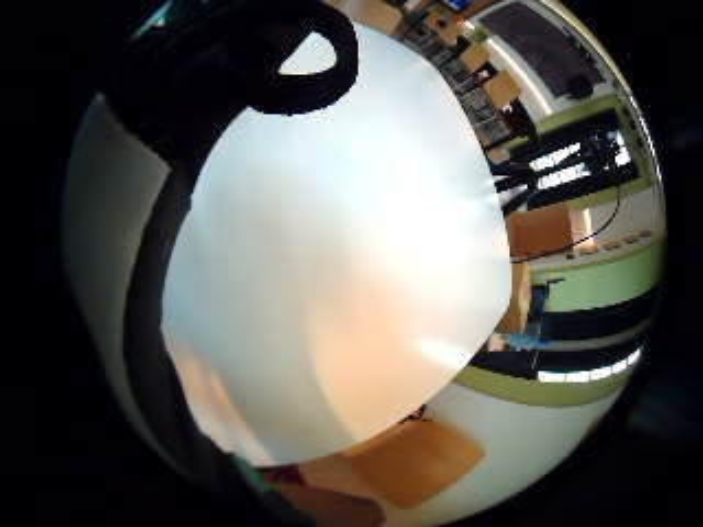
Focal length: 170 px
Q: Distance from the spot at 394,227 to the spot at 376,398, in millimeters?
A: 148 millimeters
Q: For this image, determine the depth of the spot at 282,271. In millimeters, please.
A: 93 millimeters
Q: The spot at 416,266 — depth, in millimeters?
A: 140 millimeters
Q: Give me the depth of the spot at 394,227. In millimeters, please.
A: 133 millimeters
Q: Estimate the distance that separates the spot at 244,244 and the spot at 282,271. In millimeters, please.
A: 27 millimeters
Q: depth from camera for the spot at 264,359
In millimeters, please.
A: 83 millimeters
